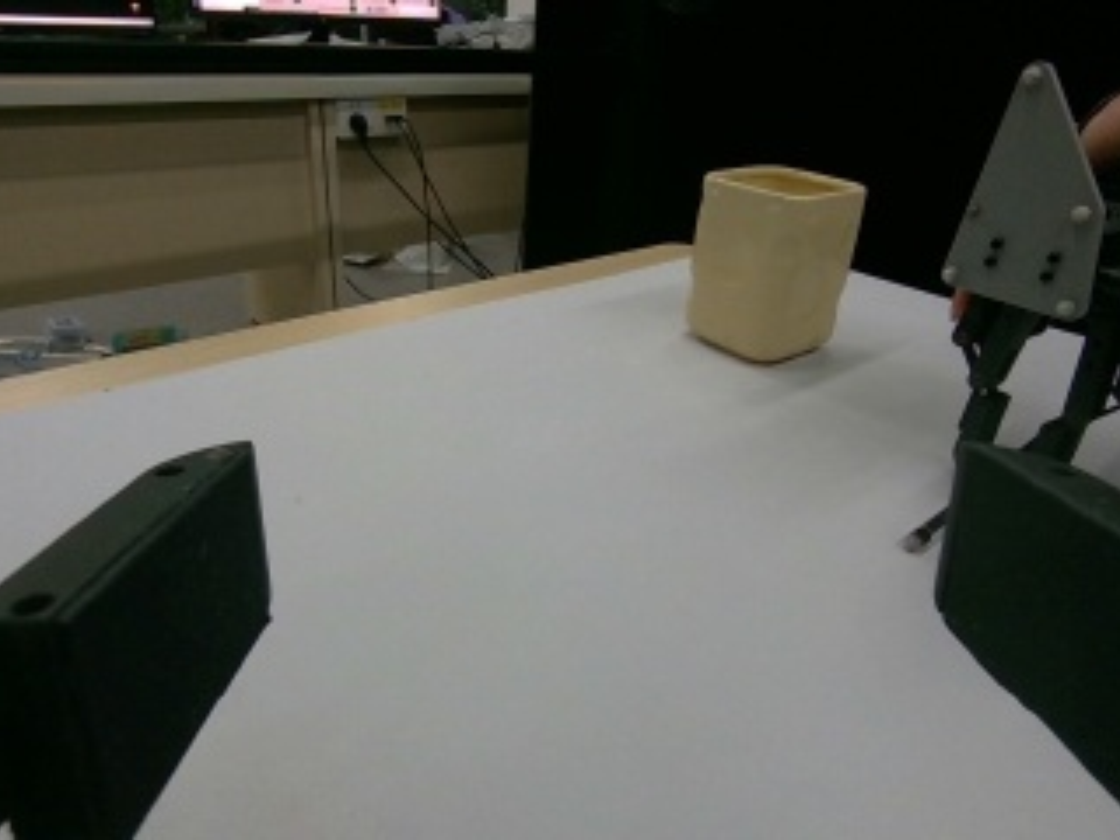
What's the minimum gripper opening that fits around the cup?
98 mm
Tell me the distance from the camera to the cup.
465 mm
